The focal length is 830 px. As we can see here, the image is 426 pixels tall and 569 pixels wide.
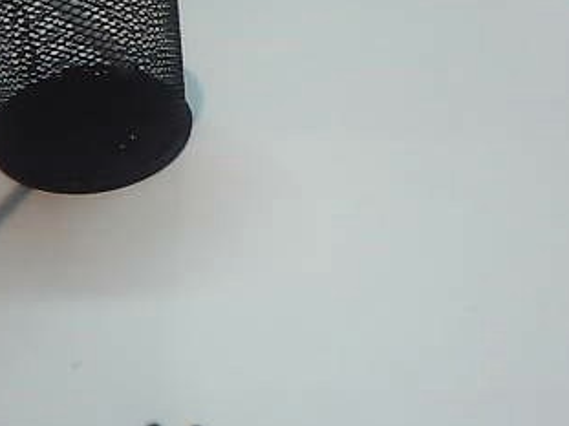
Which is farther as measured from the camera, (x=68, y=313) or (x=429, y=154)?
(x=429, y=154)

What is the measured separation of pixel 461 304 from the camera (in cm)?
28.2

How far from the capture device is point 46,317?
0.273 m

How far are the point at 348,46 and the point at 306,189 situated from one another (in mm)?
109

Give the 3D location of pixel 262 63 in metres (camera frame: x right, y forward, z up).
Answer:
(-0.010, 0.388, 0.071)

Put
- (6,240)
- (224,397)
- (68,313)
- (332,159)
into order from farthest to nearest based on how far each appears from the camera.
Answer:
(332,159) → (6,240) → (68,313) → (224,397)

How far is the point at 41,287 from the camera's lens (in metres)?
0.282

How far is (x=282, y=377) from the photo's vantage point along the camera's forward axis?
259 millimetres

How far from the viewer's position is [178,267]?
0.952 ft

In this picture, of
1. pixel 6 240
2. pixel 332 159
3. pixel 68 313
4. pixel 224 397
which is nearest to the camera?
pixel 224 397

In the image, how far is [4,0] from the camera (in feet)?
0.879

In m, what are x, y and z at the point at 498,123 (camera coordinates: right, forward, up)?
(0.091, 0.357, 0.038)

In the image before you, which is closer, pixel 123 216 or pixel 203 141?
pixel 123 216

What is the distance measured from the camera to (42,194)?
1.039ft

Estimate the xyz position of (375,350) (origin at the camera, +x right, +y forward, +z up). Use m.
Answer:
(0.029, 0.267, -0.043)

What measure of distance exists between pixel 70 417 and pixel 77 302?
0.143 ft

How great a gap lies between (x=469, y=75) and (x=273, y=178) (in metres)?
0.117

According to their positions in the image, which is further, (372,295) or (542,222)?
(542,222)

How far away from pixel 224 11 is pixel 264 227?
0.162 metres

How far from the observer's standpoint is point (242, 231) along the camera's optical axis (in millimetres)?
304

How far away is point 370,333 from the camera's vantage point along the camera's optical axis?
0.272m

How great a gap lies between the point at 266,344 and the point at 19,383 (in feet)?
0.249

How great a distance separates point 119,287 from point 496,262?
0.131 meters
